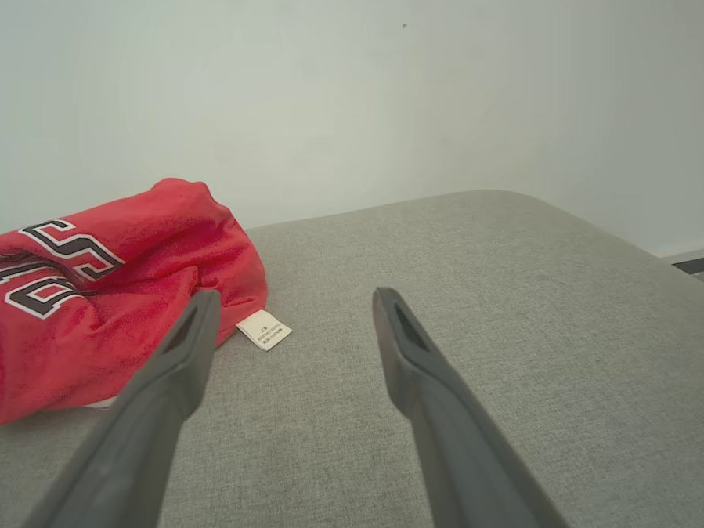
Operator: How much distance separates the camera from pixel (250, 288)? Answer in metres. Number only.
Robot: 0.294
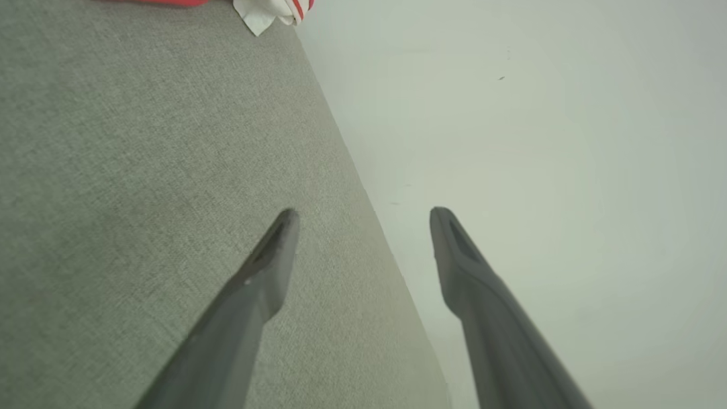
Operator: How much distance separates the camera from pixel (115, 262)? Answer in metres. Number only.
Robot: 0.138
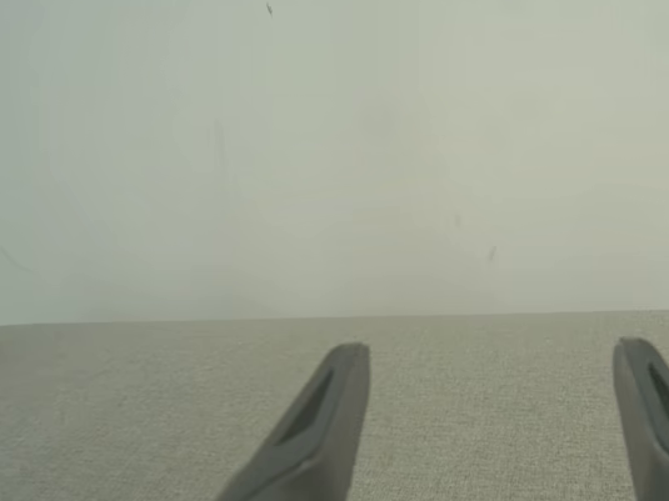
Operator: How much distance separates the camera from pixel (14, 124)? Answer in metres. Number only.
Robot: 0.821
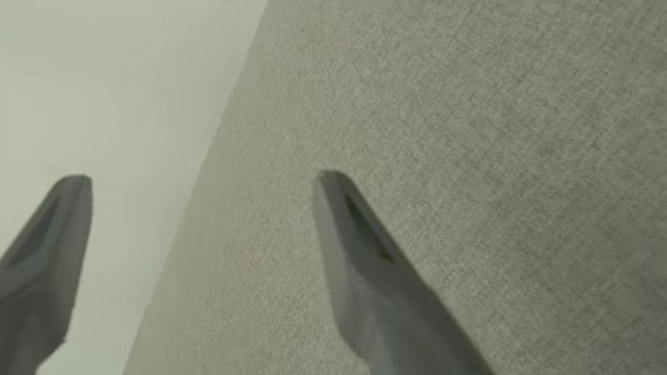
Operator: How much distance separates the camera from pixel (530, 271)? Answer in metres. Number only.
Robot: 0.167
